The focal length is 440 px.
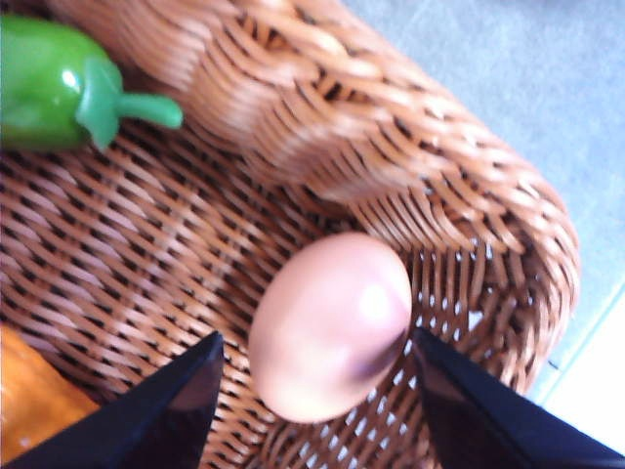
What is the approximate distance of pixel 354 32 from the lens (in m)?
0.096

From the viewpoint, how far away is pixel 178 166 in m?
0.143

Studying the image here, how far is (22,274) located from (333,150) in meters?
0.102

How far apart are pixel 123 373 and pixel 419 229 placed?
0.108m

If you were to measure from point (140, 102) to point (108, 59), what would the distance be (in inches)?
0.54

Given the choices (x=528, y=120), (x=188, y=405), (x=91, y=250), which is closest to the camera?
(x=188, y=405)

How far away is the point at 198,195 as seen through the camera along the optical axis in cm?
14.7

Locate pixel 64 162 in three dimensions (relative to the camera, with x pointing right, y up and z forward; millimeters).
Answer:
(-79, 22, 135)

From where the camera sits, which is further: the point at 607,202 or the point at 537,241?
the point at 607,202

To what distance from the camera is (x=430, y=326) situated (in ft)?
0.474

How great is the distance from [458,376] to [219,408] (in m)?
0.098

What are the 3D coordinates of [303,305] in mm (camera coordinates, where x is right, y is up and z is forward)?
(-6, -20, 126)

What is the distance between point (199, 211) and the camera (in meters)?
0.150

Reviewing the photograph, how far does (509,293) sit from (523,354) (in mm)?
17

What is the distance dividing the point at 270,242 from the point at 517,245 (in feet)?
0.259

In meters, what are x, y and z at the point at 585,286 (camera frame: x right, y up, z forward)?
(0.115, -0.023, 0.197)

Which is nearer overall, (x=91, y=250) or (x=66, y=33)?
(x=66, y=33)

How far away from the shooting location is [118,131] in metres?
0.137

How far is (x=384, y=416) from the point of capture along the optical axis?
14.0cm

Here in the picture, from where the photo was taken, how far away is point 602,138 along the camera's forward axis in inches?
7.30

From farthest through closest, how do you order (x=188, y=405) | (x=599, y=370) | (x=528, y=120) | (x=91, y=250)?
(x=599, y=370), (x=528, y=120), (x=91, y=250), (x=188, y=405)

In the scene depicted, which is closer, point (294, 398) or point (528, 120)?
point (294, 398)

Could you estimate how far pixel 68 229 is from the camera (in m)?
0.139
